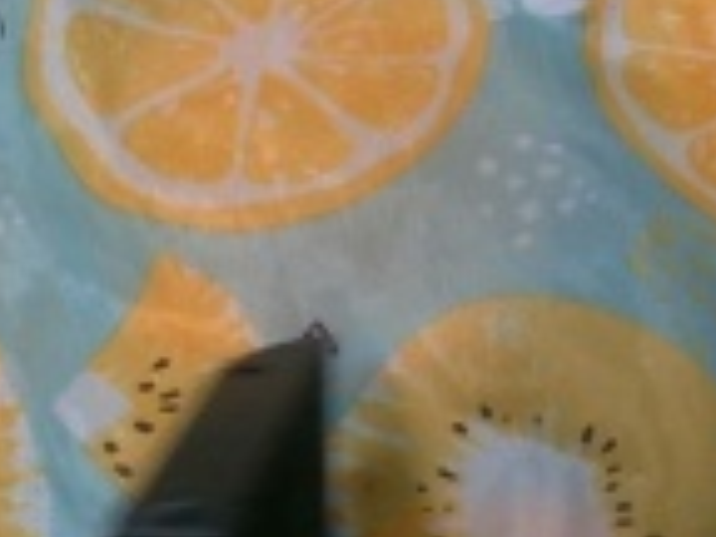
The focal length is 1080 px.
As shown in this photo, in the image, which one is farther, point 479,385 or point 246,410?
point 479,385

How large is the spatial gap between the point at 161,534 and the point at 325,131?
64 mm

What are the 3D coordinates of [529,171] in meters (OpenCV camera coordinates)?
(0.019, -0.010, 0.117)

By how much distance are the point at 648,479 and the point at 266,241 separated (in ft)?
0.155

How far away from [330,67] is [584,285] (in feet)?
0.127

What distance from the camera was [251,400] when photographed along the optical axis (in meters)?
0.084

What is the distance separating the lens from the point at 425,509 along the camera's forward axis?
0.340 feet

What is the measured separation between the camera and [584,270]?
0.367ft

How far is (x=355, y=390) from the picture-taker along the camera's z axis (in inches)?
4.32

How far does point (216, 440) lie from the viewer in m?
0.079

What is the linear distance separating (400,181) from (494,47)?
2.0cm

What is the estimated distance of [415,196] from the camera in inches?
4.63

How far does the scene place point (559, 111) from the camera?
0.120m

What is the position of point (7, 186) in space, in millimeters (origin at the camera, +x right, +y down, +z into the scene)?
(-38, -9, 124)

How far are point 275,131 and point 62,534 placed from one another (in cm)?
4.8

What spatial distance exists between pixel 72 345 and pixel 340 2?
0.050m

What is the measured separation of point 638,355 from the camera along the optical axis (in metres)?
0.107

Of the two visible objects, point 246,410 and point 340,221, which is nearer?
point 246,410

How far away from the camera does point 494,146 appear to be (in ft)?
0.391

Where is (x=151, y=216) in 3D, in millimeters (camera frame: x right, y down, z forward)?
(-22, -5, 120)

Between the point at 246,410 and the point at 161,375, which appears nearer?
the point at 246,410
